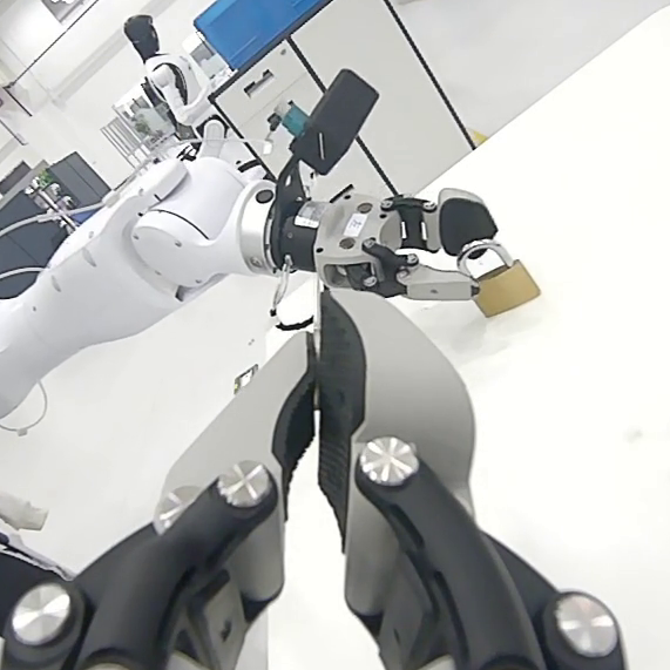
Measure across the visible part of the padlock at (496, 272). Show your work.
Real span ≈ 5.5 cm
Opposite edges: (480, 241), (513, 306)
Span in pixels = √((513 − 480)² + (306 − 241)²) = 73 px
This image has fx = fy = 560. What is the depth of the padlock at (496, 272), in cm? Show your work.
Distance = focal length × real span / span in pixels = 560 × 5.5 / 73 = 42.2 cm
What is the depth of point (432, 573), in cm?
8.3
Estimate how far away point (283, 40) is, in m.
1.839
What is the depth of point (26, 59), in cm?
618.6
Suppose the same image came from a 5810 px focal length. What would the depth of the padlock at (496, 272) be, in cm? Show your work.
Distance = focal length × real span / span in pixels = 5810 × 5.5 / 73 = 437.7 cm
